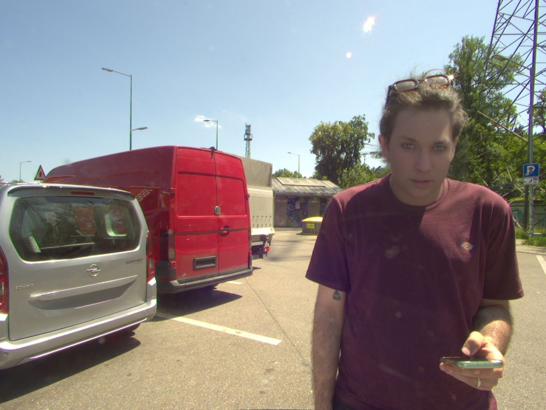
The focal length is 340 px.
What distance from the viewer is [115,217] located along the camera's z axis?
3622 millimetres

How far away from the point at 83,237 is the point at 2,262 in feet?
2.13

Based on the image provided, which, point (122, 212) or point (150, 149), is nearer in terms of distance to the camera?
point (122, 212)

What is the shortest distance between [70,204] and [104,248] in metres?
0.54

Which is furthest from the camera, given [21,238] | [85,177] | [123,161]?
[85,177]

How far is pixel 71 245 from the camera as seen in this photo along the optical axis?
3026 millimetres

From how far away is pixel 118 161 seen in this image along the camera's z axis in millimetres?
5744

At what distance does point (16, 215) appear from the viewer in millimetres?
2834

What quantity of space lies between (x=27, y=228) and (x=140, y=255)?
1095 mm

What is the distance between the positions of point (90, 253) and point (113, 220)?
49cm

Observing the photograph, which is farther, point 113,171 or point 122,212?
point 113,171

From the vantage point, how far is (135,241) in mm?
3808

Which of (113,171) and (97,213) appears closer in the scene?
(97,213)

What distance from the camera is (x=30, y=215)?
3.07m

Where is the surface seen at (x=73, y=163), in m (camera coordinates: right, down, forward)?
(-4.25, -0.81, 6.81)

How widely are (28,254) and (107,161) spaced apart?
3507 millimetres

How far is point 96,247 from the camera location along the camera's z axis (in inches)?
131

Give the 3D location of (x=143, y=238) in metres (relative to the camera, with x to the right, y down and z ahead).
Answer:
(-1.59, 0.38, 3.85)

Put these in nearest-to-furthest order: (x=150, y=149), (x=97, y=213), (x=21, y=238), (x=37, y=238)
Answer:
(x=21, y=238), (x=37, y=238), (x=97, y=213), (x=150, y=149)

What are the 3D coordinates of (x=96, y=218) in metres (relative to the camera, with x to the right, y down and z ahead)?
(-2.13, 0.16, 3.83)

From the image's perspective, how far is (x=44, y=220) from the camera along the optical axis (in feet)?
10.6

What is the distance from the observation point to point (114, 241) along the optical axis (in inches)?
149

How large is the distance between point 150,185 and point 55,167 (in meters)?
3.57
